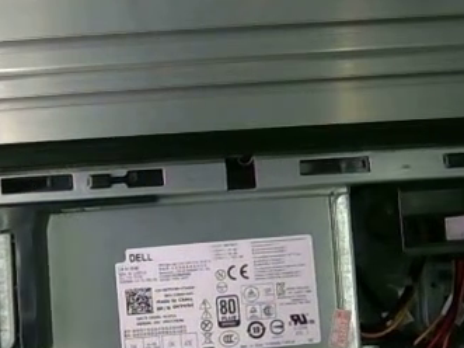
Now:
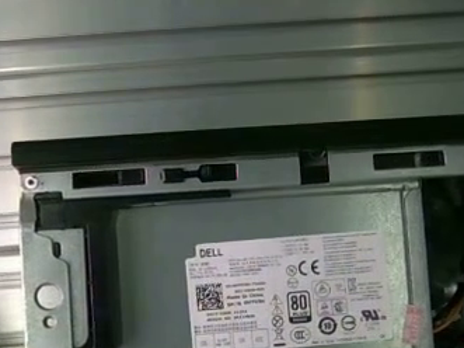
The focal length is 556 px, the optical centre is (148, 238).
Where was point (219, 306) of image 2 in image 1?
[148, 310]
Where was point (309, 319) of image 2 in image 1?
[237, 323]
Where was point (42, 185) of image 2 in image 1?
out of view
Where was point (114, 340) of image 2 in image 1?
[42, 344]
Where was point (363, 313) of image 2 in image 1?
[292, 317]
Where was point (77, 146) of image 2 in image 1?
[7, 152]
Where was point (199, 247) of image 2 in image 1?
[129, 252]
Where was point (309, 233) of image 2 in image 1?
[238, 238]
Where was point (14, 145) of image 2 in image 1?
out of view
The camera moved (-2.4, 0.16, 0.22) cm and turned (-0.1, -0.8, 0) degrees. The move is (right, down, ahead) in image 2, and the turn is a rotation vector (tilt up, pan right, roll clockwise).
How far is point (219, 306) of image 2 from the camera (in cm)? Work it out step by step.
In image 1: (148, 310)
Lens distortion: small
With the camera's turn undone = (148, 310) rotated by (0.1, 0.8, 0) degrees = (156, 309)
Disparity in x = 156 − 219 = -63 px
Pixels from centre = 156 − 148 = 8 px
Depth = (focal length × move right − pixels from centre × move ahead) ÷ disparity = (556 × (-2.4) − 8 × 0.22) ÷ (-63) = (-1334.4 − 1.76) ÷ (-63) = -1336.16 ÷ (-63) = 21.2 cm
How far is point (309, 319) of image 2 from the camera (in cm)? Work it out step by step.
In image 1: (237, 323)
Lens distortion: small
With the camera's turn undone = (237, 323) rotated by (0.1, 0.8, 0) degrees = (245, 322)
Disparity in x = 245 − 309 = -64 px
Pixels from centre = 245 − 148 = 97 px
Depth = (focal length × move right − pixels from centre × move ahead) ÷ disparity = (556 × (-2.4) − 97 × 0.22) ÷ (-64) = (-1334.4 − 21.34) ÷ (-64) = -1355.74 ÷ (-64) = 21.2 cm
